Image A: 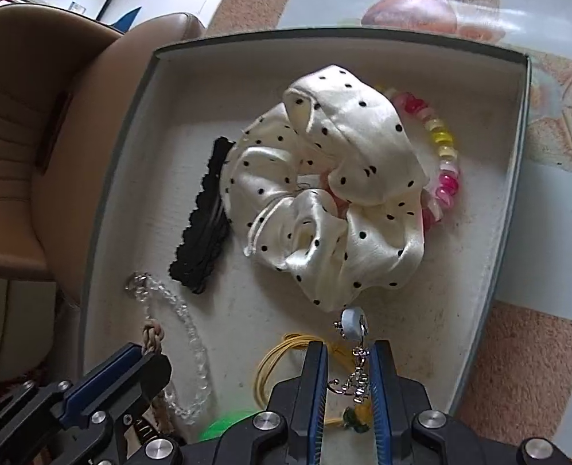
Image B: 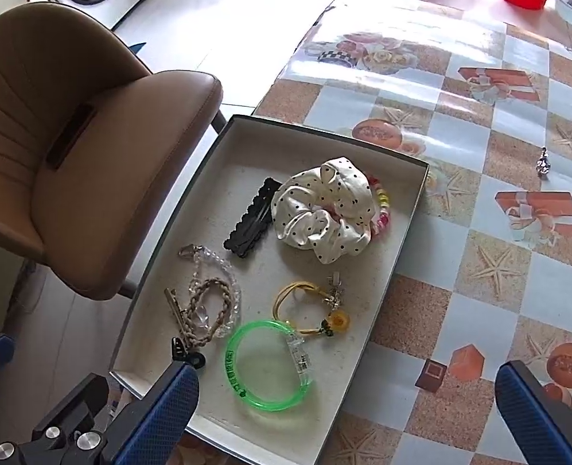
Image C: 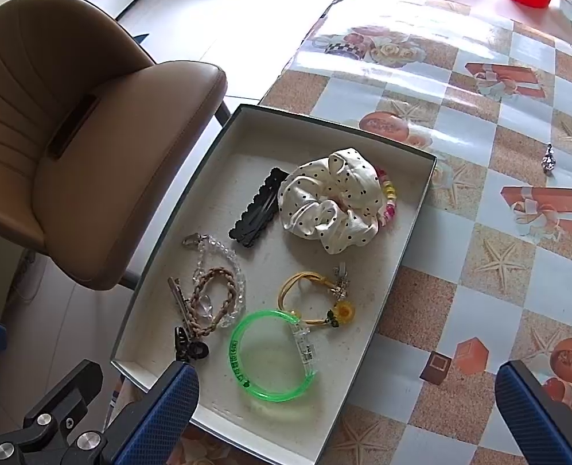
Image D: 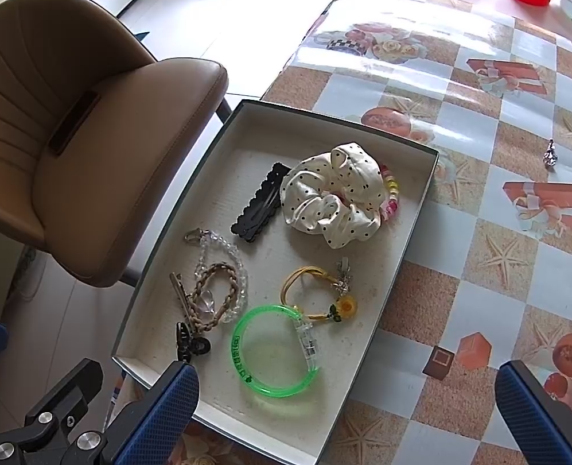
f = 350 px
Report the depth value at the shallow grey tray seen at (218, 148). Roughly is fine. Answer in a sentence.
The camera is 35 cm from the shallow grey tray seen at (218, 148).
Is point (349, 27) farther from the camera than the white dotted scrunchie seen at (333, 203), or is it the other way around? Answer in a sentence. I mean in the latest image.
My answer is point (349, 27).
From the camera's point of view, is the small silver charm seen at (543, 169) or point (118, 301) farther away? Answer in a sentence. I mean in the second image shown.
Point (118, 301) is the more distant one.
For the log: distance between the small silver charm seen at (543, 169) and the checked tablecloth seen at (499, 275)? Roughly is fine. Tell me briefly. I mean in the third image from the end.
Straight line: 13 cm.
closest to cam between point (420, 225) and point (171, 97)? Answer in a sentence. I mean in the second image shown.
That's point (420, 225).
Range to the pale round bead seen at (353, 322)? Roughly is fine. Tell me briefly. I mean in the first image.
Approximately 12 cm.
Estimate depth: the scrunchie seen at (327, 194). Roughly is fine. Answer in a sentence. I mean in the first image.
It's 13 cm away.
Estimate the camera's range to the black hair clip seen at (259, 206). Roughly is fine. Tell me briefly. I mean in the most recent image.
33 cm, roughly.
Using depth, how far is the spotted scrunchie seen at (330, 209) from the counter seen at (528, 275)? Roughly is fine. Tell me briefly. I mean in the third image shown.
Approximately 19 cm.
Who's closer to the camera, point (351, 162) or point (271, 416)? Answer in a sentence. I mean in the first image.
Point (271, 416) is the nearer one.
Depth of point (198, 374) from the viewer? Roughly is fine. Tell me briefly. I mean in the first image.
Depth: 18 cm.
